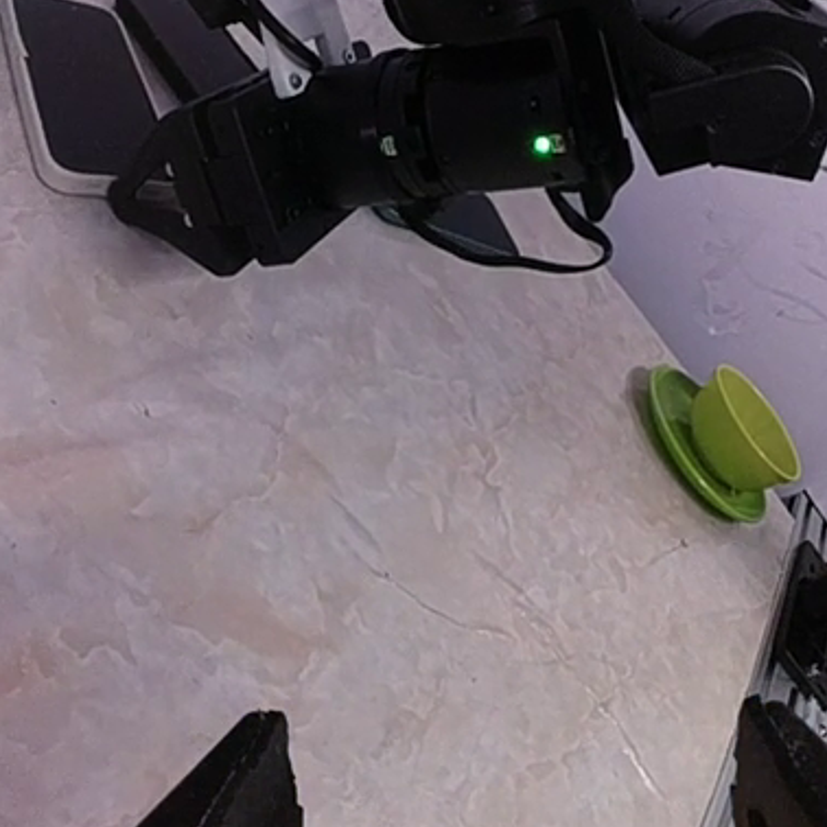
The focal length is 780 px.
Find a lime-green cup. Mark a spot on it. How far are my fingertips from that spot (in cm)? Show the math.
Where the fingertips would meet: pixel (515, 746), depth ≈ 9.4 cm
Lime-green cup: pixel (744, 440), depth ≈ 55.9 cm
Forward = object depth - fingertip depth = 55.9 - 9.4 = 46.5 cm
Right of the fingertips ≈ 17.8 cm
Down from the fingertips ≈ 0.6 cm
Distance = √(forward² + right² + down²) = √(46.5² + 17.8² + 0.6²) = 49.8 cm
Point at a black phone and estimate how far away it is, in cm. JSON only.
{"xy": [82, 90], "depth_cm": 31.7}
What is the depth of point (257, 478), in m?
0.28
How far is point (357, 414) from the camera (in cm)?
35.0
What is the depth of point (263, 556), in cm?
26.3
